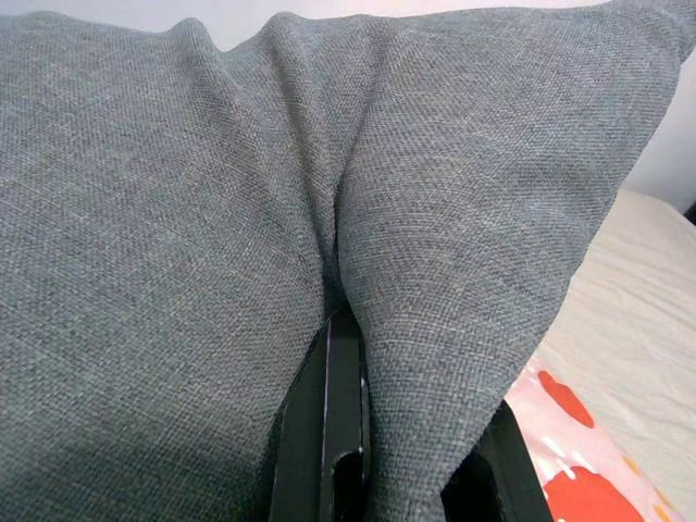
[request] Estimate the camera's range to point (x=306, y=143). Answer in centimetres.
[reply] approx. 11.0 centimetres
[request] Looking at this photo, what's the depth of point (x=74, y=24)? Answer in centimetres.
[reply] approx. 12.4 centimetres
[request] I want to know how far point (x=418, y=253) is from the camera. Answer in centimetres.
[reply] approx. 8.0 centimetres
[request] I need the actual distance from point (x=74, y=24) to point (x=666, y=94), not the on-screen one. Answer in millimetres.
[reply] approx. 163 millimetres
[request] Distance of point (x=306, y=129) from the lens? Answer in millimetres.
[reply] approx. 111 millimetres
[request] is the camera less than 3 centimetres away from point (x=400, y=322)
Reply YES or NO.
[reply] NO
